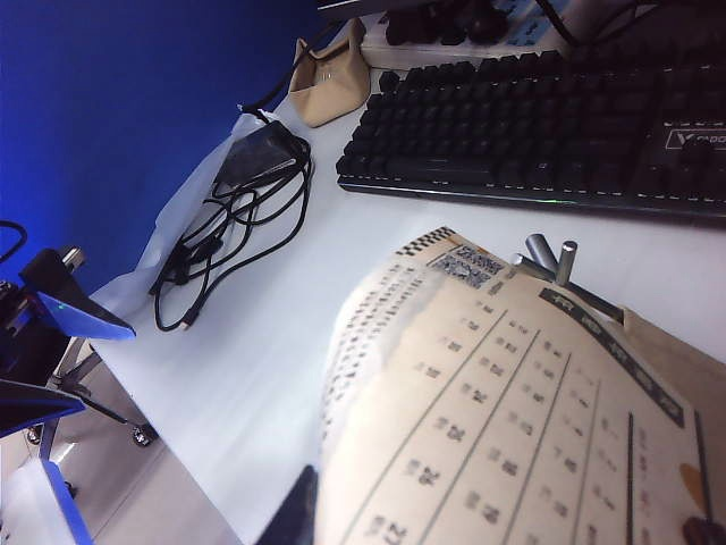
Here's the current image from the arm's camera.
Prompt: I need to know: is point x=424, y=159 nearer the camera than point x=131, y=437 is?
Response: Yes.

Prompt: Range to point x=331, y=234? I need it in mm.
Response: 522 mm.

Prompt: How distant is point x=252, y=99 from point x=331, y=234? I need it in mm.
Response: 295 mm.

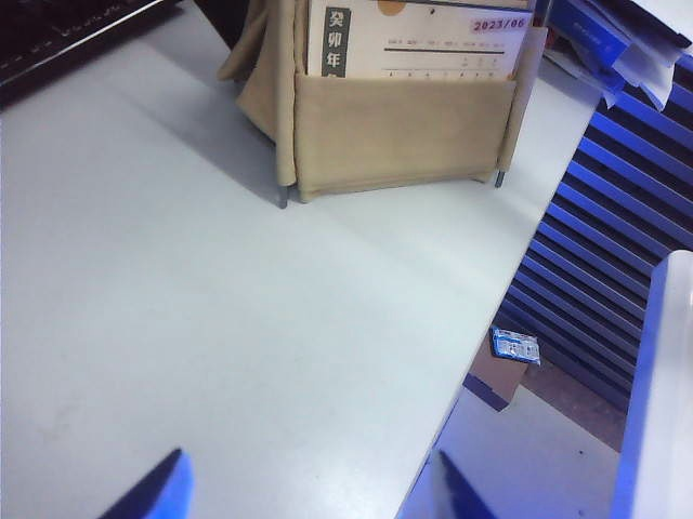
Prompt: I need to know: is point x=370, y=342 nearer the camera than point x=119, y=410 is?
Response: No.

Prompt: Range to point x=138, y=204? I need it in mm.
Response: 294 mm.

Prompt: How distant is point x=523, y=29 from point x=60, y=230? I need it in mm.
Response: 321 mm.

